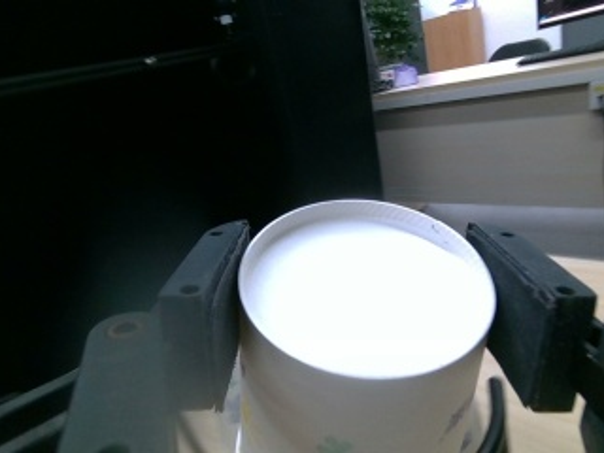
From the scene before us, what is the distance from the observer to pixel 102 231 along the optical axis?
3.977 ft

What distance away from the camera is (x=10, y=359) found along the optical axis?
1.080 m

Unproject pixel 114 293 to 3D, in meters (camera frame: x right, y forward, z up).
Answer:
(-0.555, 1.239, -0.199)

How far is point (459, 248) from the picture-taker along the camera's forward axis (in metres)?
0.092

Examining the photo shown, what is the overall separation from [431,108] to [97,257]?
4.145ft

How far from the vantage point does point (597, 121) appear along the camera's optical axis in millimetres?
1221

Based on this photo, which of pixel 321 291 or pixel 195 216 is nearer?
pixel 321 291

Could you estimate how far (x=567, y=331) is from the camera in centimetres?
6.9

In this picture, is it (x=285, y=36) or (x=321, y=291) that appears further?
(x=285, y=36)

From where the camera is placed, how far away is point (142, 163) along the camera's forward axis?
1.283 metres

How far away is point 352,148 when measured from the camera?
147.0cm

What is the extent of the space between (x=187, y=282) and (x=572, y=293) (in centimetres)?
6.7

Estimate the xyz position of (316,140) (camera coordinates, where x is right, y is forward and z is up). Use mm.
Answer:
(52, 1455, 305)

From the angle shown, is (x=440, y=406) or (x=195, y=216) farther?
(x=195, y=216)

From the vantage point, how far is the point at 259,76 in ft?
4.741

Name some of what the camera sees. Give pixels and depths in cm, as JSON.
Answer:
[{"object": "white paper cup", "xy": [365, 331], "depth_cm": 7.6}]

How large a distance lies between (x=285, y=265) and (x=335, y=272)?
0.036 ft

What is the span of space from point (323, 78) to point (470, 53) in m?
2.031
